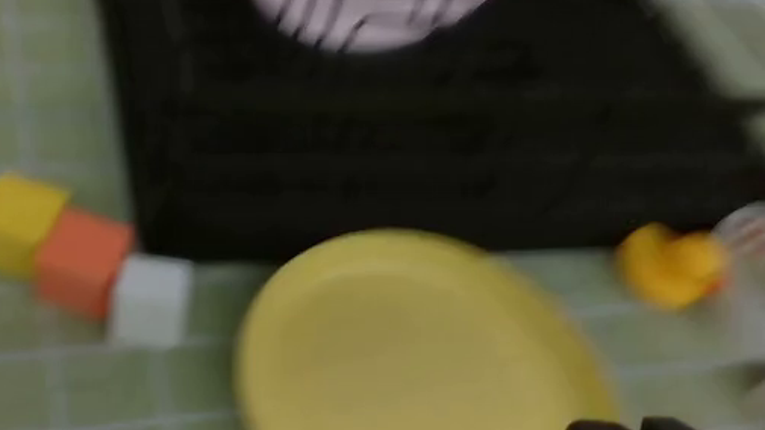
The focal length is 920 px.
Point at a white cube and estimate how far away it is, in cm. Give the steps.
Pixel: (153, 286)
Endpoints: (145, 345), (155, 256)
Size in pixels = sqrt((155 - 145)^2 + (345 - 256)^2) = 90 px
True size ≈ 4.3 cm
Distance from the camera = focal length * true size / size in pixels = 920 * 4.3 / 90 = 44.0 cm
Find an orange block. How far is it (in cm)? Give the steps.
Pixel: (79, 259)
Endpoints: (63, 306), (97, 217)
Size in pixels = sqrt((97 - 63)^2 + (306 - 217)^2) = 95 px
True size ≈ 4.5 cm
Distance from the camera = focal length * true size / size in pixels = 920 * 4.5 / 95 = 43.6 cm
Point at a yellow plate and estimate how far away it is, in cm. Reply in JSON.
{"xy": [412, 382], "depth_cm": 45.8}
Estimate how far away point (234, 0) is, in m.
0.59
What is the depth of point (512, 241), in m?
0.52
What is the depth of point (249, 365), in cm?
43.0
